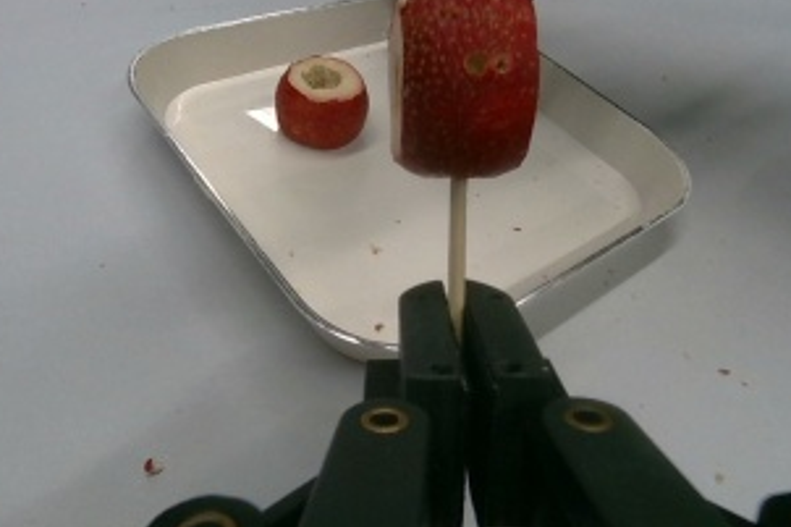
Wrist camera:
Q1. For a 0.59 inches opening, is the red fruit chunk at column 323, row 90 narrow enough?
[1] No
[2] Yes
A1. 1

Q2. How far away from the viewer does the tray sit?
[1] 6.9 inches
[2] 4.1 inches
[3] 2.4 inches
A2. 1

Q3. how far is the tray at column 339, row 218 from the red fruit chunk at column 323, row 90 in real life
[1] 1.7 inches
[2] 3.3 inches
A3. 1

